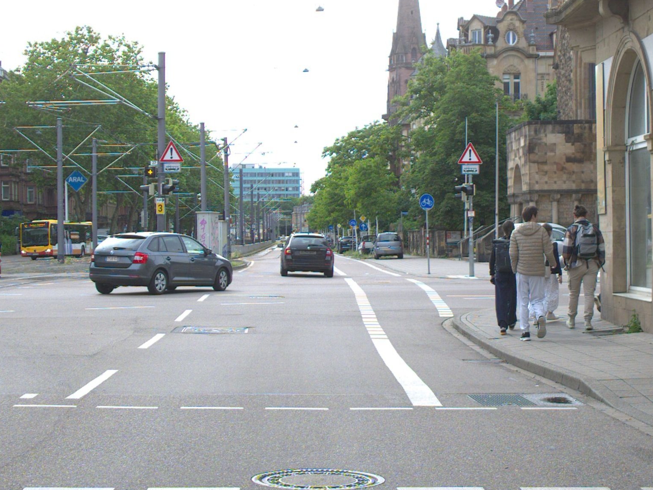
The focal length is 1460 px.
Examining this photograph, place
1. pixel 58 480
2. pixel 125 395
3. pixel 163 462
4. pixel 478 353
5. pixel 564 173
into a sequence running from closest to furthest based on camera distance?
pixel 58 480 < pixel 163 462 < pixel 125 395 < pixel 478 353 < pixel 564 173

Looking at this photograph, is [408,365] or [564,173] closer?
[408,365]

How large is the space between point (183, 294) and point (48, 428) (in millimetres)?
21594

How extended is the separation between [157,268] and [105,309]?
5450mm

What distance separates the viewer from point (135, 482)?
8.57 metres

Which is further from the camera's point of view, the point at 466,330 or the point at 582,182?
the point at 582,182

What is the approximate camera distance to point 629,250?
21.1 metres

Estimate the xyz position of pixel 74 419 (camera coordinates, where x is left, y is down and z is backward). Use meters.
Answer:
(1.98, 1.36, -11.48)

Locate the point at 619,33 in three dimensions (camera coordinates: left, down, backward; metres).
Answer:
(-4.24, -3.04, -21.15)

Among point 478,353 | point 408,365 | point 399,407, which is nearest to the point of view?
point 399,407

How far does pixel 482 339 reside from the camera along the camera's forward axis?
21.5 meters

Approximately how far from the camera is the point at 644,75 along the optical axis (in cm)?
2059

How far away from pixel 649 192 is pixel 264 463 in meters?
12.9

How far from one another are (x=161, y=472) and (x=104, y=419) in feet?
8.84

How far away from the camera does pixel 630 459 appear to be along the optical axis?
955 centimetres

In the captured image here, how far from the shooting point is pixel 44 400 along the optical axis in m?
12.8

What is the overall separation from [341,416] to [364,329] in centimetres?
1111

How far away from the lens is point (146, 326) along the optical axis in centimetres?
2296

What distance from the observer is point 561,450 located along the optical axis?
10010mm

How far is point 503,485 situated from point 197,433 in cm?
300

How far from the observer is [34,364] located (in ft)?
53.6

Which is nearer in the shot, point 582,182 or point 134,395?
point 134,395

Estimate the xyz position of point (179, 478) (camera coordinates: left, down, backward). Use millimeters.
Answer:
(876, 1380, -8707)
